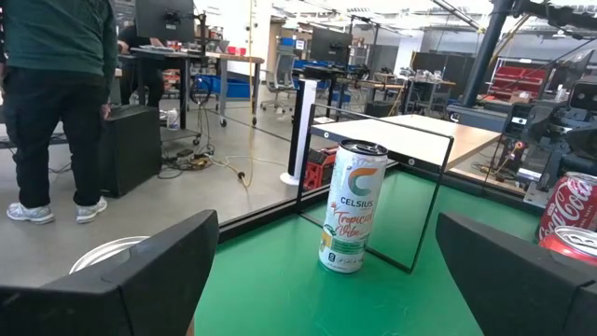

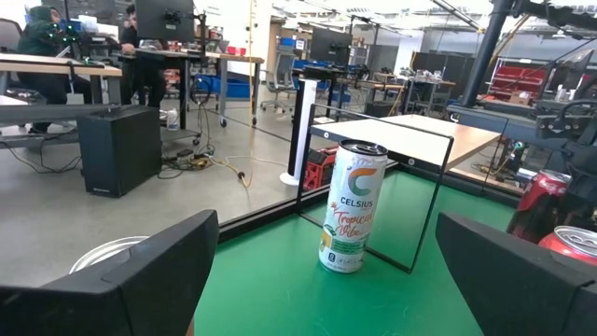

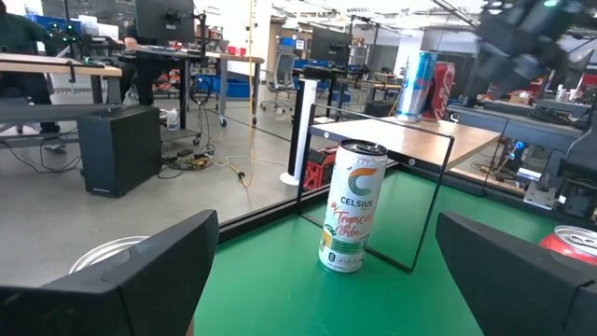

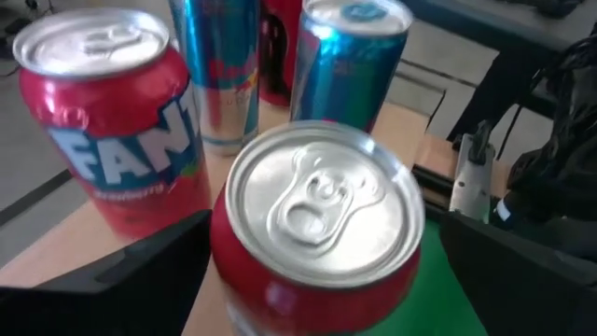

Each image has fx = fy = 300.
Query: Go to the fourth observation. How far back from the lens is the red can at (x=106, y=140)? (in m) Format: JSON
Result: {"answer_m": 0.118}
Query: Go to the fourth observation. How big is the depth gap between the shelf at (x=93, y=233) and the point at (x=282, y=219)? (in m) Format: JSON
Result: {"answer_m": 0.108}
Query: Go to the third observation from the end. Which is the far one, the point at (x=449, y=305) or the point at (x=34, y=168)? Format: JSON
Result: {"answer": "point at (x=34, y=168)"}
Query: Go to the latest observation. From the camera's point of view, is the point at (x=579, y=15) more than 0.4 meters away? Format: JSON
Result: {"answer": true}
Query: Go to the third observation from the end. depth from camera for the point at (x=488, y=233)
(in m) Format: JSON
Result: {"answer_m": 0.086}
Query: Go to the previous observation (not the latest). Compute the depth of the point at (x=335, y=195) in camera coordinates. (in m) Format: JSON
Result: {"answer_m": 0.342}
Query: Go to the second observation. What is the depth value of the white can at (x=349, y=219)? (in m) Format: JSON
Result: {"answer_m": 0.340}
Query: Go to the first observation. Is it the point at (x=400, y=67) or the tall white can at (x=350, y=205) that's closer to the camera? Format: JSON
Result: {"answer": "tall white can at (x=350, y=205)"}
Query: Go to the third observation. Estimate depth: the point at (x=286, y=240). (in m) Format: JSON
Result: {"answer_m": 0.424}
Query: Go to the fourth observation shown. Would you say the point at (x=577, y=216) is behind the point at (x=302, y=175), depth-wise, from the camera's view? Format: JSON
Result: {"answer": true}
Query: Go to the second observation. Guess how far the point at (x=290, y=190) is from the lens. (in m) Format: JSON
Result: {"answer_m": 2.451}
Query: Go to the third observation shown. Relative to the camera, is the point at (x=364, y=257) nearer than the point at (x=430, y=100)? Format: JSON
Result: {"answer": true}
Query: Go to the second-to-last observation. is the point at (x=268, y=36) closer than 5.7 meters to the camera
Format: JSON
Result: {"answer": true}
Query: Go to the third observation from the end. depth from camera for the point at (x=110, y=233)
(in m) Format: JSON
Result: {"answer_m": 1.672}
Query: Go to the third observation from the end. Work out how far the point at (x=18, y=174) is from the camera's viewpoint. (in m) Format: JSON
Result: {"answer_m": 2.157}
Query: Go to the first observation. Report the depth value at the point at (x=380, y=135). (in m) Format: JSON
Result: {"answer_m": 0.436}
